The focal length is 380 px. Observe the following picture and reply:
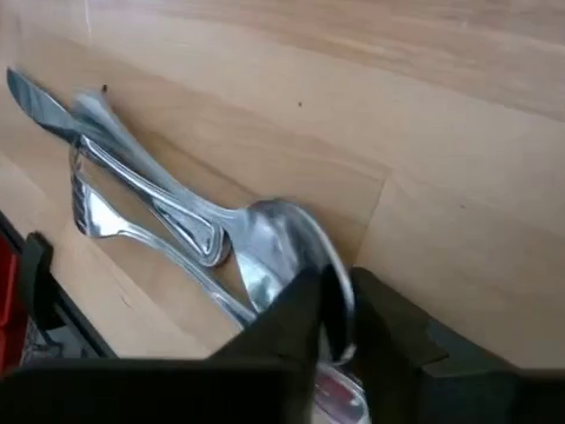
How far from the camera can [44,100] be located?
0.738ft

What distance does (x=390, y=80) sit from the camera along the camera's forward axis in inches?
3.97

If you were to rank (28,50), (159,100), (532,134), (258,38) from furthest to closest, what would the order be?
(28,50) > (159,100) > (258,38) > (532,134)

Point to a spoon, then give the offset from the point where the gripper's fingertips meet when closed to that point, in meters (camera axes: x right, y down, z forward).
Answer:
(274, 240), offset (-0.017, -0.010, 0.007)

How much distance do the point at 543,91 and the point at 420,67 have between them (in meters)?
0.029

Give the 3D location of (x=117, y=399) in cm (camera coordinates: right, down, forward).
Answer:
(-1.5, 1.7, 3.6)

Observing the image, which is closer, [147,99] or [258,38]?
[258,38]

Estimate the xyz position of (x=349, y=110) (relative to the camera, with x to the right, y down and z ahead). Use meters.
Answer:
(0.019, -0.029, 0.109)

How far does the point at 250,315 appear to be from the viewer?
5.07 inches

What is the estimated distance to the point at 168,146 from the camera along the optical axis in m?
0.162

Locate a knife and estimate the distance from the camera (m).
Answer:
(39,99), 0.228 m

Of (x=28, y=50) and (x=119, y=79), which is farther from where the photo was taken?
(x=28, y=50)

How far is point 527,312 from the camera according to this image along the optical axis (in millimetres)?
82

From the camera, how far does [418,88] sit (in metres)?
0.096

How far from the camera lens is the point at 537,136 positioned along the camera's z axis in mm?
80

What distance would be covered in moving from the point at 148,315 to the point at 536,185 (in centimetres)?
15.9

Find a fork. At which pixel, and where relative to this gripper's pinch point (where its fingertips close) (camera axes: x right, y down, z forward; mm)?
(110, 212), offset (-93, -19, 68)

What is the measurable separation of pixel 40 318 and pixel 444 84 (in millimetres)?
268

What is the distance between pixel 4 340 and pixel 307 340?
5.843ft

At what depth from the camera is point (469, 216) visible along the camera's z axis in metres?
0.090
